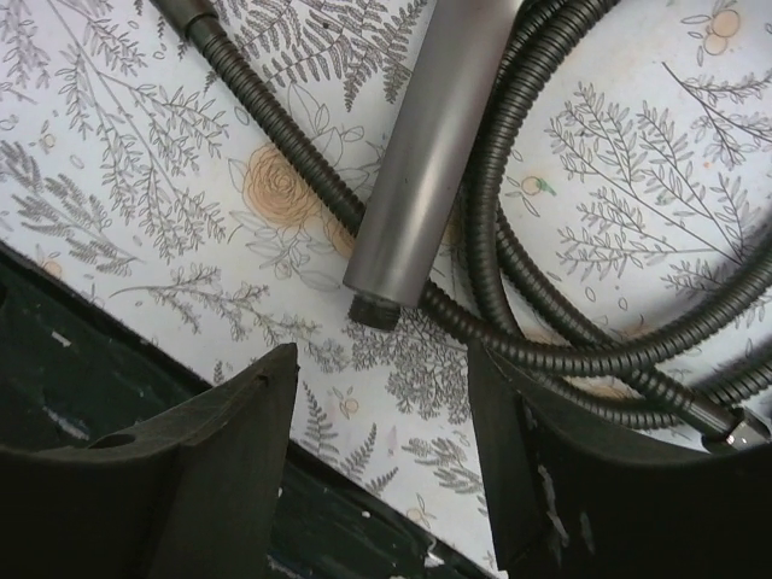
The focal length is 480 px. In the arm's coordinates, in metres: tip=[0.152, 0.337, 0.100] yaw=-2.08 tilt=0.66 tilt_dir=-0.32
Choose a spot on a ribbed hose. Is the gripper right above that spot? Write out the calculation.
Ribbed hose: pixel (615, 358)
Spot straight below the gripper: (396, 323)
Gap right in the image ≈ 0.089 m
Gap up in the image ≈ -0.019 m
Image right, in the arm's axes = (cos(yaw), sin(yaw)) = (cos(-2.08), sin(-2.08)) = (-0.487, -0.873)
Image up, in the arm's axes = (-sin(yaw), cos(yaw)) = (0.873, -0.487)
Move = gap right × image right + gap up × image up = 0.089 × (-0.487, -0.873) + (-0.019) × (0.873, -0.487) = (-0.060, -0.068) m
Goal = tip + move = (0.152, 0.337) + (-0.060, -0.068) = (0.092, 0.269) m
Length of the move = √((-0.060)² + (-0.068)²) = 0.091 m
Lined up (within 0.02 m)? 0.091 ≥ 0.02, so no
